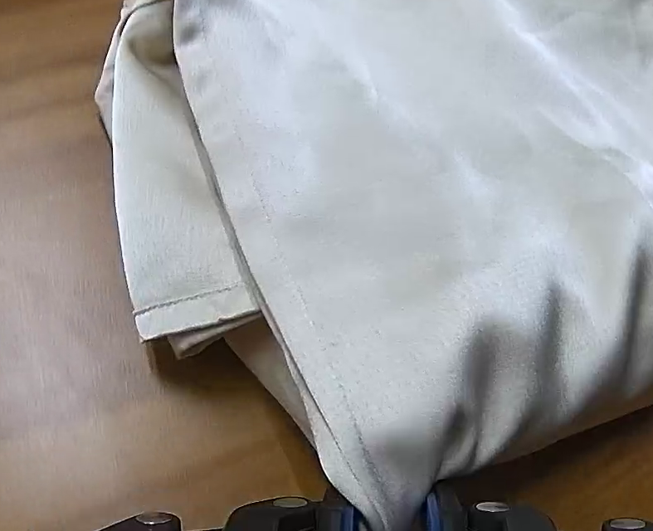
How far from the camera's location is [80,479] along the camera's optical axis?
161 millimetres

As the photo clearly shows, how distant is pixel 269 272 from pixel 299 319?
0.014m

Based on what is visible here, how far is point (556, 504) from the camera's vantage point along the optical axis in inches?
7.49

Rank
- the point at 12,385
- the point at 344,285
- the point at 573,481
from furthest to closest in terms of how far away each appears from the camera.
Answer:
the point at 573,481 → the point at 12,385 → the point at 344,285

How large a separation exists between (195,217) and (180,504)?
80 mm

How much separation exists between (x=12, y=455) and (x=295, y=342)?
0.313 feet

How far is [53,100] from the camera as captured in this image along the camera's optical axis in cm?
21.7

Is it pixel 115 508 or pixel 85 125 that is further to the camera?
pixel 85 125

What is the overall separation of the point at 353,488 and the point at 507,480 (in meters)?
0.092

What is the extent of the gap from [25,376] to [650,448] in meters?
0.221

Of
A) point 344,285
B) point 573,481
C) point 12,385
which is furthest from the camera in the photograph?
point 573,481

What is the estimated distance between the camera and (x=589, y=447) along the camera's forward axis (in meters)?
0.204

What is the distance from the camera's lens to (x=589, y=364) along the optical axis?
0.152m

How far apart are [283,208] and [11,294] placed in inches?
3.77

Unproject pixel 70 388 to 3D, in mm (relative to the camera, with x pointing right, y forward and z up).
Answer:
(-76, 172, -35)

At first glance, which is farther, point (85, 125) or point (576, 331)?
point (85, 125)

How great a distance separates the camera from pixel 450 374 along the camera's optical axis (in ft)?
0.442

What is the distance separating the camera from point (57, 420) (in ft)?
0.547

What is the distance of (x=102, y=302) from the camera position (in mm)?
187

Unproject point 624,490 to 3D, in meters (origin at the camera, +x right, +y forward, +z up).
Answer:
(0.108, 0.199, -0.081)

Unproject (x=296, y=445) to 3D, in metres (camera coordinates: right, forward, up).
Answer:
(-0.009, 0.180, -0.053)

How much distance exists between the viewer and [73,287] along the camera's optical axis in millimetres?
187
